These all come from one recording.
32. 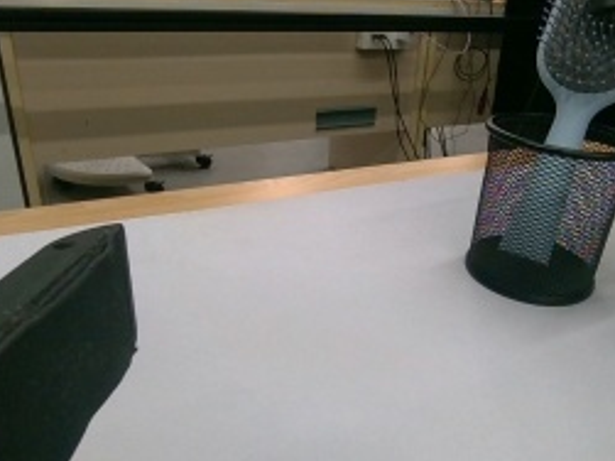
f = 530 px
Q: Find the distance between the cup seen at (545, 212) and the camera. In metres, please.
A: 0.299 meters
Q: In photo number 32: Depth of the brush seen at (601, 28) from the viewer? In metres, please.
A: 0.313 meters
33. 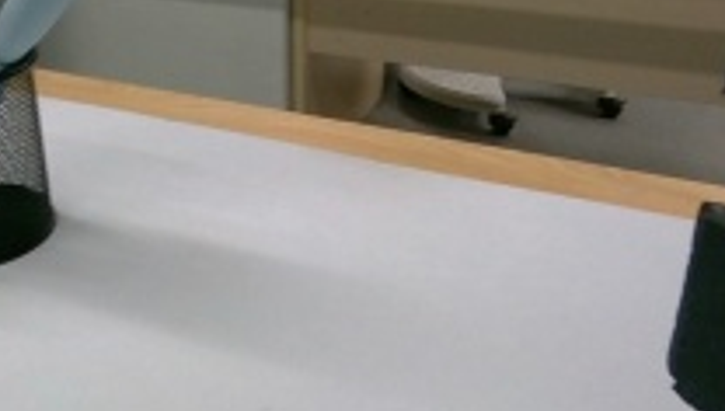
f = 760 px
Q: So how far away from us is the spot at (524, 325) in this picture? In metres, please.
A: 0.338 meters
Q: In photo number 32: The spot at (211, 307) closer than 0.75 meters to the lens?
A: yes
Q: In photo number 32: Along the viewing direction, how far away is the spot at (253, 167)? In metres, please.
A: 2.259 meters
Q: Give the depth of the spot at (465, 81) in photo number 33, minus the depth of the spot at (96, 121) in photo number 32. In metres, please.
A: 0.728 meters
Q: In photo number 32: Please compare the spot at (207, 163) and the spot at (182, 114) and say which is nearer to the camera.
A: the spot at (182, 114)
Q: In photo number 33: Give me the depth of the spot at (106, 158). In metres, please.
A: 0.466 meters
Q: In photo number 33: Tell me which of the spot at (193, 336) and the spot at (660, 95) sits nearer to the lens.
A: the spot at (193, 336)
